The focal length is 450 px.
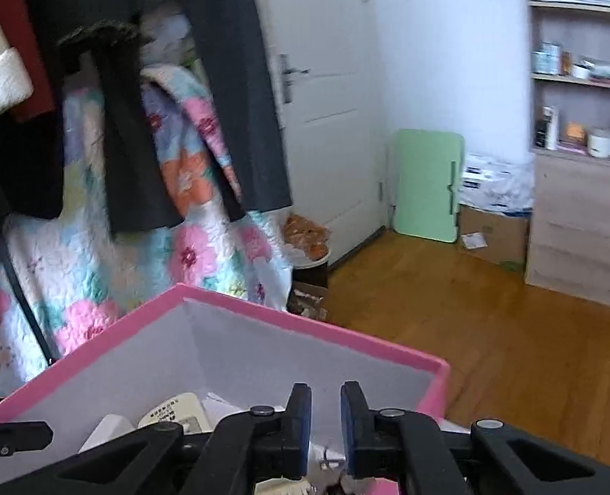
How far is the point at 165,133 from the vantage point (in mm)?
1003

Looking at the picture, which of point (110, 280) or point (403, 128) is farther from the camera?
point (403, 128)

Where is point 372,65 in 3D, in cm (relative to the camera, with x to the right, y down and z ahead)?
(33.8, -94.8, 215.8)

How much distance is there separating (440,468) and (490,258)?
2.135 metres

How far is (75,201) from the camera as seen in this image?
0.766 meters

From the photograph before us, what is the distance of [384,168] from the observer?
241.0 centimetres

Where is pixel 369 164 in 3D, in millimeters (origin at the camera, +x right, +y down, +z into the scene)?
(331, -439, 2290)

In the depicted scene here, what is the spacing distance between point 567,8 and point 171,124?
148.2 cm

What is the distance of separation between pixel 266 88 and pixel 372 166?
147.0 centimetres

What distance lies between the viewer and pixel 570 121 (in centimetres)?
160.3

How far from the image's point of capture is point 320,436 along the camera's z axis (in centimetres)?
28.8

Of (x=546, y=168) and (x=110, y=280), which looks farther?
(x=546, y=168)

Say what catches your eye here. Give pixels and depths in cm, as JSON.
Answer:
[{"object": "keys", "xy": [329, 484], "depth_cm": 24.5}, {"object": "box", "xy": [305, 326], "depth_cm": 25.8}]

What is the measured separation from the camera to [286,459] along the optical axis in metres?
0.085

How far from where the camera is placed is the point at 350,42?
1.979m

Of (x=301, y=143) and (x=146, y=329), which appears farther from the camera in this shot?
(x=301, y=143)

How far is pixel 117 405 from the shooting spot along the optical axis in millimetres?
285

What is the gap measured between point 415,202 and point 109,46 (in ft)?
6.110
